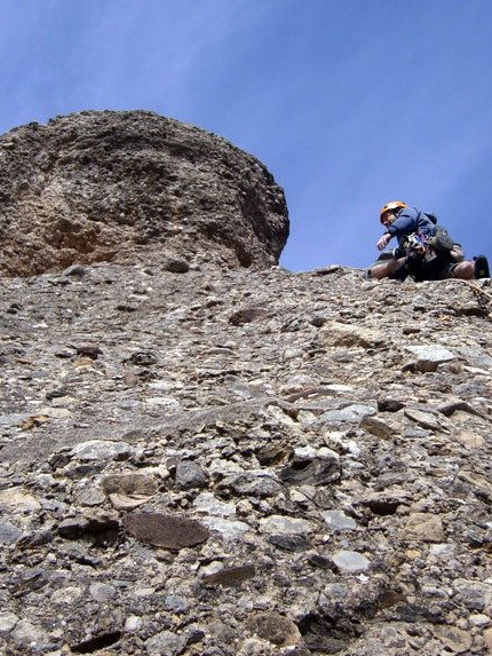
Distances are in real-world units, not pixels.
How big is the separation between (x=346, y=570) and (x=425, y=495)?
78cm

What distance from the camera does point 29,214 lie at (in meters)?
12.9

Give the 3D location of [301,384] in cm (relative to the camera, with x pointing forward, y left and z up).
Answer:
(644, -44, -44)

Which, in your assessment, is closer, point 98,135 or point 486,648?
point 486,648

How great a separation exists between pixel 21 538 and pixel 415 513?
201cm

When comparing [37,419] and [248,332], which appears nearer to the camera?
[37,419]

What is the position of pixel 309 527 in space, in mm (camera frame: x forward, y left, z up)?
(4173, -324, -1013)

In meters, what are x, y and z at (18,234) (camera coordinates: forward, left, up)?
(12.72, 3.59, 1.49)

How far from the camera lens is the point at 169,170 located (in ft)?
45.2

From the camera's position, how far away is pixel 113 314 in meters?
9.46

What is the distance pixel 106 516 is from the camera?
13.7ft

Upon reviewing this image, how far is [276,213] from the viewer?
15.6 metres

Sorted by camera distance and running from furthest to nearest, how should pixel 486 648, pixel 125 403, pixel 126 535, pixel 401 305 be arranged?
pixel 401 305, pixel 125 403, pixel 126 535, pixel 486 648

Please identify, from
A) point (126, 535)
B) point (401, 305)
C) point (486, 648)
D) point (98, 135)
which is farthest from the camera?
point (98, 135)

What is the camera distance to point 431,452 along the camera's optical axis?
486 centimetres

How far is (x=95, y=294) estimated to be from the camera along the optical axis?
10.2 meters

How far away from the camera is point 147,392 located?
21.9 ft

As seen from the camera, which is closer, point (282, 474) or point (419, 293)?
point (282, 474)

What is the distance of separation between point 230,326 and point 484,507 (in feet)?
15.6

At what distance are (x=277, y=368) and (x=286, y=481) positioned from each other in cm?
260

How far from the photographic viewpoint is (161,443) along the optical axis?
499 centimetres

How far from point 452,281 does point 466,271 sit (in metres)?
0.87

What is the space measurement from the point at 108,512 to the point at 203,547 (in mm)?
578
